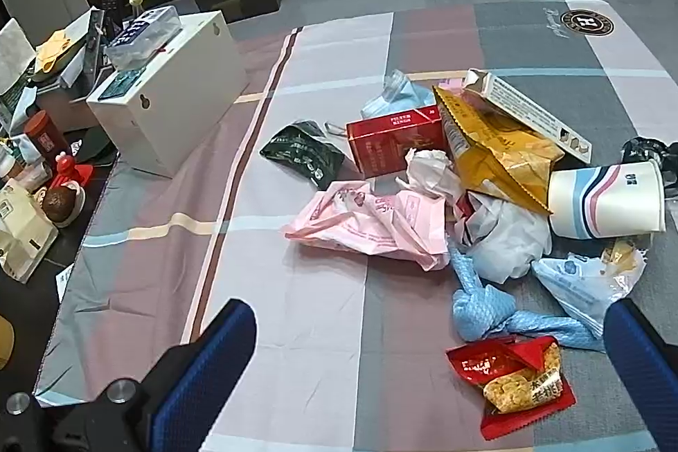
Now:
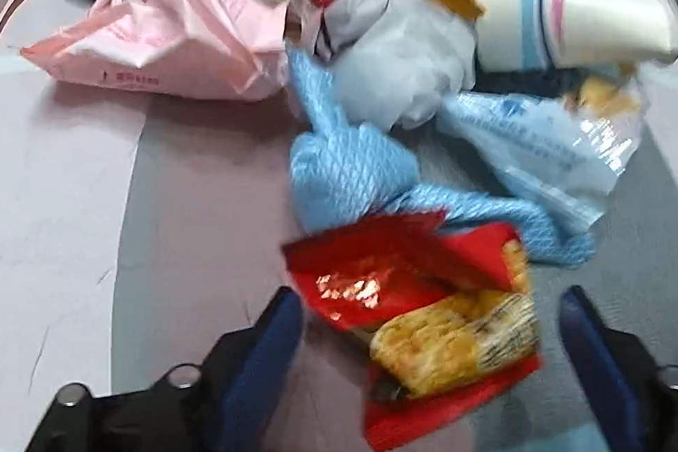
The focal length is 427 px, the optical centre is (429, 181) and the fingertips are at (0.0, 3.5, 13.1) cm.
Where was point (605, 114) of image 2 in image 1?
[621, 269]
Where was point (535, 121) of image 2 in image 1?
[576, 279]
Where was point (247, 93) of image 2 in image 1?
[430, 270]
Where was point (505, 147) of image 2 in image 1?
[562, 291]
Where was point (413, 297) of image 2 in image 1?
[505, 369]
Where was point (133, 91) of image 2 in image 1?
[355, 251]
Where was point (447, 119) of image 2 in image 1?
[534, 274]
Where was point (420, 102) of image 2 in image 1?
[518, 270]
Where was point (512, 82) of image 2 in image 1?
[575, 243]
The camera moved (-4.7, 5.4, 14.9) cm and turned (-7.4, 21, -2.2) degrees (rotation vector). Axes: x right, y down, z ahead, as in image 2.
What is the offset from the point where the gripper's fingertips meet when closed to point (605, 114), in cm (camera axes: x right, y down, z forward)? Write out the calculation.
Match in image 1: (621, 269)
Lens distortion: too large to triangulate
Depth ≈ 15.9 cm
Right of the camera ≈ 7.1 cm
Down from the camera ≈ -2.7 cm
Offset = (right, down, depth) - fingertips = (7.1, -2.7, 15.9) - (0.0, 3.5, 13.1) = (7.1, -6.2, 2.8) cm
Between the fingers? no
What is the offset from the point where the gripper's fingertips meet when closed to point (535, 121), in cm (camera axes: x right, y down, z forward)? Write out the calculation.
Match in image 1: (576, 279)
Lens distortion: too large to triangulate
Depth ≈ 16.0 cm
Right of the camera = (x - centre x) * depth / focal length = (535 - 429) * 16.0 / 427 = 4.0 cm
Down from the camera = (y - centre y) * depth / focal length = (121 - 181) * 16.0 / 427 = -2.2 cm
Offset = (right, down, depth) - fingertips = (4.0, -2.2, 16.0) - (0.0, 3.5, 13.1) = (4.0, -5.7, 2.9) cm
Between the fingers? no
